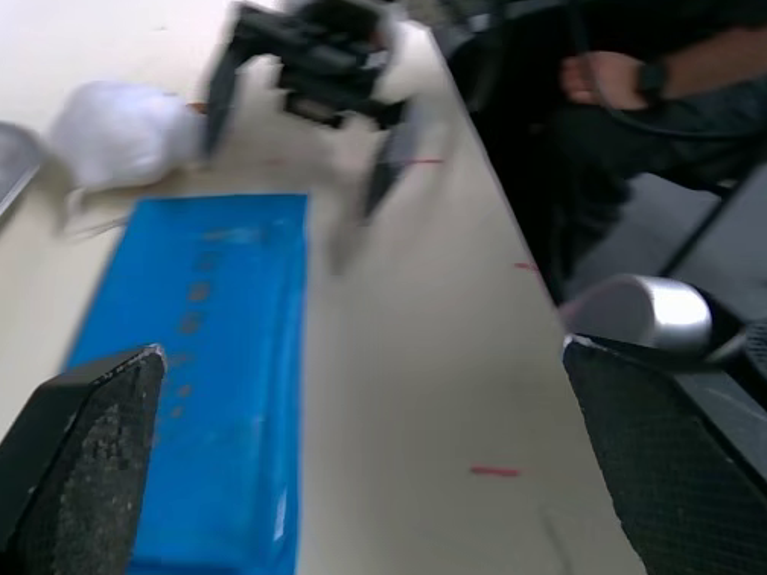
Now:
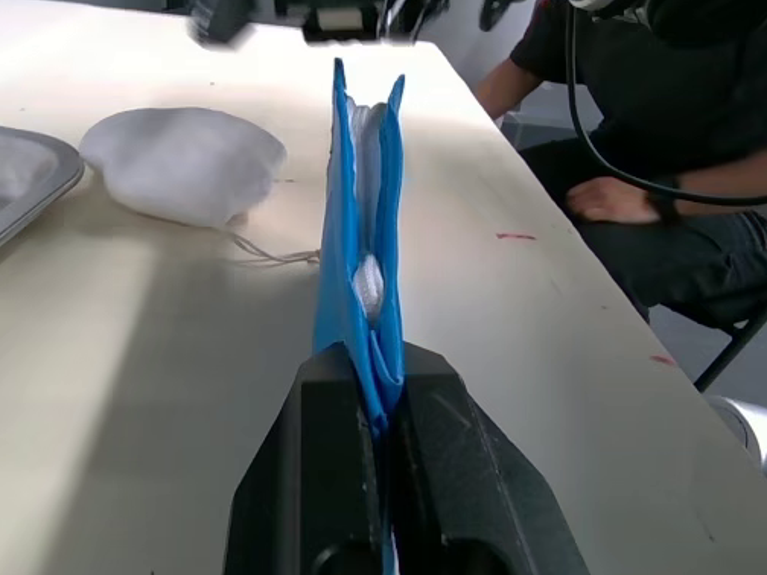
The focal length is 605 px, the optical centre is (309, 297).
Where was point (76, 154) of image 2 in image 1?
[41, 138]
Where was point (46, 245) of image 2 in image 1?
[23, 223]
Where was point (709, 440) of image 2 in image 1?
[543, 333]
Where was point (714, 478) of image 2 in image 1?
[536, 363]
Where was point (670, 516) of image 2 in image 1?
[491, 395]
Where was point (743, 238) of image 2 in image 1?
[727, 97]
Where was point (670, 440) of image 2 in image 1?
[510, 336]
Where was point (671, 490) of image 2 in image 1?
[499, 376]
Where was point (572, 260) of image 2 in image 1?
[471, 180]
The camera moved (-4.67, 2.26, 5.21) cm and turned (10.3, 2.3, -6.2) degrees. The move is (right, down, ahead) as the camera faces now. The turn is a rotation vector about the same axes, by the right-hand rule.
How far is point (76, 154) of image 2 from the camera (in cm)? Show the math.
Match in image 1: (41, 138)
Lens distortion: small
Corrected for the turn = (41, 138) rotated by (-10.3, -2.3, 6.2) degrees = (34, 220)
Parallax in y = 220 - 154 = 66 px
Pixels from centre = 220 - 297 = -77 px
Depth = (focal length · move down - pixels from centre · move ahead) / parallax = (605 · 2.26 - (-77) · 5.21) / 66 = (1367.3 - (-401.17)) / 66 = 1768.47 / 66 = 26.8 cm
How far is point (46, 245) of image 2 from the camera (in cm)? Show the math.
Match in image 1: (23, 223)
Lens distortion: small
Corrected for the turn = (23, 223) rotated by (-10.3, -2.3, 6.2) degrees = (0, 300)
Parallax in y = 300 - 245 = 55 px
Pixels from centre = 300 - 297 = 3 px
Depth = (focal length · move down - pixels from centre · move ahead) / parallax = (605 · 2.26 - 3 · 5.21) / 55 = (1367.3 - 15.63) / 55 = 1351.67 / 55 = 24.6 cm
